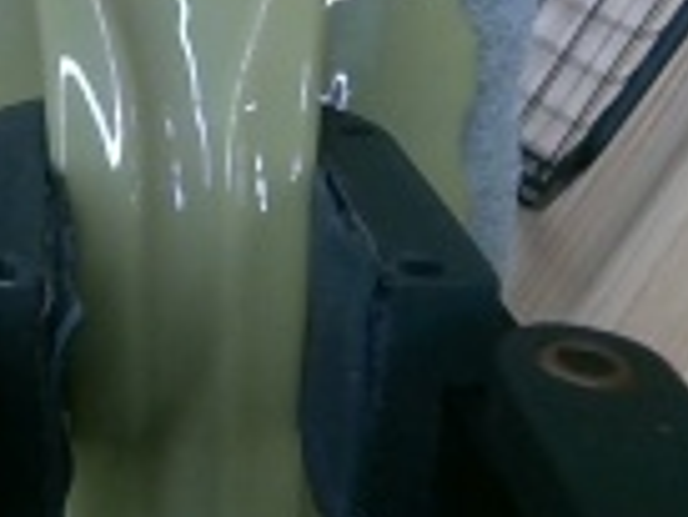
**The surface at (x=615, y=17) to the surface at (x=534, y=273), how far? Use a full sentence.**
distance from the surface at (x=615, y=17) to the surface at (x=534, y=273) is roughly 0.065 metres

**I need the actual distance from the surface at (x=379, y=102) to the surface at (x=97, y=358), not the on-screen one. Use a full sentence.**
The surface at (x=379, y=102) and the surface at (x=97, y=358) are 0.040 metres apart.

**Find the distance between the surface at (x=615, y=17) and the camera. Use a full sentence.**
In camera coordinates, the surface at (x=615, y=17) has a depth of 0.284 metres.

**Which is nearer to the camera, would you say: the surface at (x=534, y=273) or the surface at (x=193, y=158)? Use a full sentence.**
Depth-wise, of the surface at (x=534, y=273) and the surface at (x=193, y=158), the nearer is the surface at (x=193, y=158).

**Range to the surface at (x=379, y=102)? Use a full sentence.**
The z-distance from the camera to the surface at (x=379, y=102) is 0.112 metres.

**How far apart, point to point, are the surface at (x=630, y=404) and the surface at (x=193, y=158)? Use a full sentence.**
Measured in 3D, the distance from the surface at (x=630, y=404) to the surface at (x=193, y=158) is 0.036 metres.

**How far off is the surface at (x=630, y=404) from whoever took this picture? Use a full sentence.**
The range from the camera to the surface at (x=630, y=404) is 0.075 metres.

